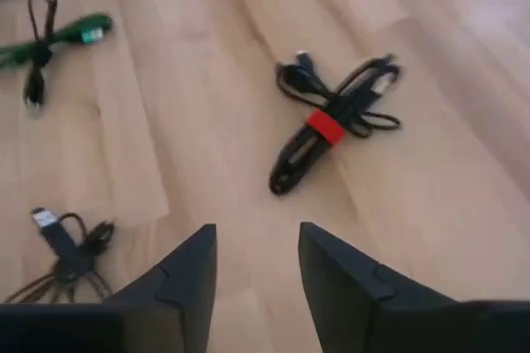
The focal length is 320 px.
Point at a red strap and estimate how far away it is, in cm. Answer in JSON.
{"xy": [324, 124], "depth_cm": 23.7}
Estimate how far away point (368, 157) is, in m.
0.259
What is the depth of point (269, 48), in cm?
32.4
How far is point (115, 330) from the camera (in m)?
0.035
